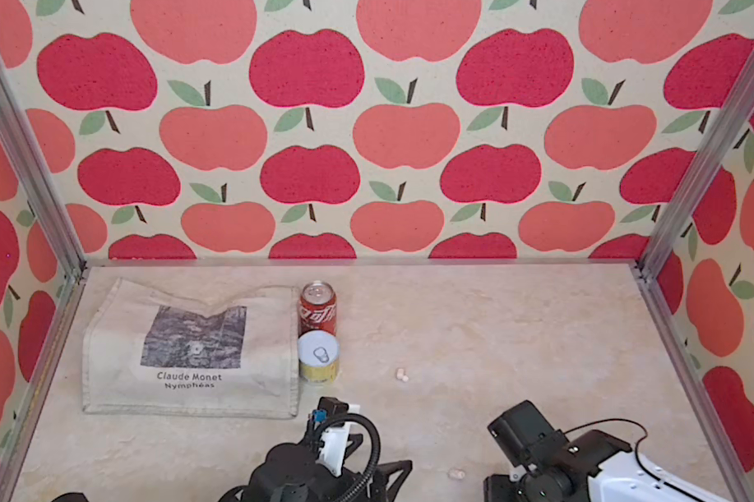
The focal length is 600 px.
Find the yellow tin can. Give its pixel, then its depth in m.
(317, 351), 1.024 m
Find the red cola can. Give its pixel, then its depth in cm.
(319, 300), 104.3 cm
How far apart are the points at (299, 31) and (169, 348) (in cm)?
55.0
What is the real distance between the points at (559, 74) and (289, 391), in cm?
68.9
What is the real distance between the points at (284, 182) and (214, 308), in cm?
27.4
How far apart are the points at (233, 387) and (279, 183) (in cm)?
40.5
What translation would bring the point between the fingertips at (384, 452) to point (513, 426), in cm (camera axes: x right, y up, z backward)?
14.2, 5.6, 11.7
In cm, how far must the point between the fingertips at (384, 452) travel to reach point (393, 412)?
19.7
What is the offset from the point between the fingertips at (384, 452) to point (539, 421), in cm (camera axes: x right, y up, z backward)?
17.1, 6.3, 12.3
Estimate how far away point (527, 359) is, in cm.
108.7
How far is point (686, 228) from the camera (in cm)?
115.3
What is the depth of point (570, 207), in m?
1.179
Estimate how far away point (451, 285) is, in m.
1.211
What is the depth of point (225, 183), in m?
1.143
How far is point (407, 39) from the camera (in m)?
0.948
